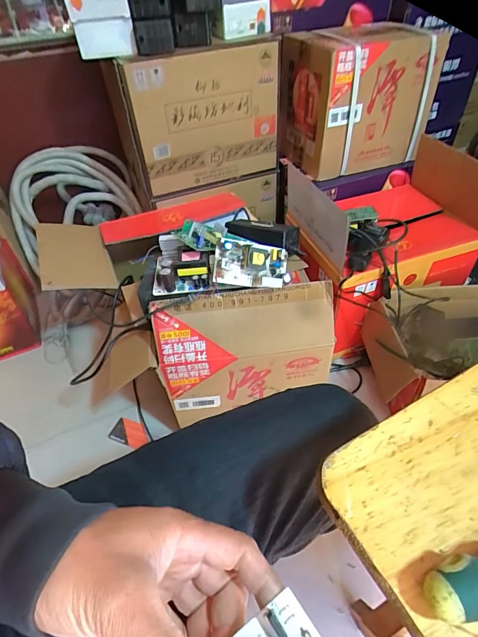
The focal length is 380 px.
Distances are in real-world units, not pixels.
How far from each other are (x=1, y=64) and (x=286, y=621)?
4.509 feet

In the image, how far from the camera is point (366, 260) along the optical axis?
778 mm

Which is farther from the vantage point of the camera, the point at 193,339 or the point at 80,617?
the point at 193,339

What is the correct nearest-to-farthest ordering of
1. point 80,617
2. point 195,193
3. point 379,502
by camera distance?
point 80,617
point 379,502
point 195,193

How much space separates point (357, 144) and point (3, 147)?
3.482 ft

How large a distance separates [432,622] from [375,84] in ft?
3.193

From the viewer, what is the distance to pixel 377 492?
0.233 meters

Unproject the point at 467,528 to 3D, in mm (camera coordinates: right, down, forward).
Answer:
(131, 121, 217)

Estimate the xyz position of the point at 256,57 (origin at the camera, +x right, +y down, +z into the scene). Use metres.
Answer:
(0.041, -0.597, 0.863)

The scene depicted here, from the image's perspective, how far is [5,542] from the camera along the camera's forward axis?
198 millimetres

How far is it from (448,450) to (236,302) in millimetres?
423

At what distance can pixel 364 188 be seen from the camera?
3.281 feet

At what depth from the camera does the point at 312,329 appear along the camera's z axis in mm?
635

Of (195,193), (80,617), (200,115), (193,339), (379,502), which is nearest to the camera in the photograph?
(80,617)

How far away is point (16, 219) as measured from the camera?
1.098 m

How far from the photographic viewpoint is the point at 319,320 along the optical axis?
0.631 metres

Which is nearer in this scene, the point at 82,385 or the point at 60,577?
the point at 60,577

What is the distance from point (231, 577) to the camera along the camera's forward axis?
241mm

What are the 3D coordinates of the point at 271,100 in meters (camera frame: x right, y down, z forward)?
(0.079, -0.533, 0.924)

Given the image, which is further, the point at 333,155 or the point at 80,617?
the point at 333,155

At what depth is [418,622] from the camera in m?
0.190

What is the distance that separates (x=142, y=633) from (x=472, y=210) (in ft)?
3.336

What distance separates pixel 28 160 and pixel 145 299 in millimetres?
716
